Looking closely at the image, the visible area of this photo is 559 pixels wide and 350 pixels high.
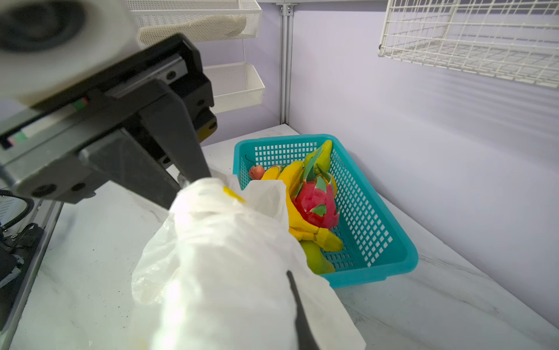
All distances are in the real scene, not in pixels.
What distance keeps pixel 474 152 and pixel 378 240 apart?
218 millimetres

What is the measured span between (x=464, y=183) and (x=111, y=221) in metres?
0.730

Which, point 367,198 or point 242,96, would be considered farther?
point 242,96

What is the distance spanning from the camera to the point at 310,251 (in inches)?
12.13

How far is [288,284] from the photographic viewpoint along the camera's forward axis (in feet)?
0.244

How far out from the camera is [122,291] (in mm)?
331

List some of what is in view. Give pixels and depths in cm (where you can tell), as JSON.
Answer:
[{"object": "small red fruit", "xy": [256, 172]}, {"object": "teal plastic mesh basket", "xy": [372, 230]}, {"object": "pink-red dragon fruit", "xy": [314, 206], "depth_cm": 34.9}, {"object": "green pear", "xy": [317, 260], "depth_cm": 30.4}]

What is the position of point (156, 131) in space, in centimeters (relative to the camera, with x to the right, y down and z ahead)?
(-5.7, -1.7, 9.3)

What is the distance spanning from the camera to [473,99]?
0.318m

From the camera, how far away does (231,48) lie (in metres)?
0.611

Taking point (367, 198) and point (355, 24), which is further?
point (355, 24)

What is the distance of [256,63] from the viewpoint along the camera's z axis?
26.86 inches

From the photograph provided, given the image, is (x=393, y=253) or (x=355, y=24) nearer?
(x=393, y=253)

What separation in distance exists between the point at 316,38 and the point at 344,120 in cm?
24.1

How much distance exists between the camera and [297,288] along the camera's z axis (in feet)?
0.261

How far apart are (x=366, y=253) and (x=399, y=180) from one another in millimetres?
211

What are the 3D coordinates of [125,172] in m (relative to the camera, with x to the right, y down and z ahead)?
(-0.068, 0.001, 0.089)

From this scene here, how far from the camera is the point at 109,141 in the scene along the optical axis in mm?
86
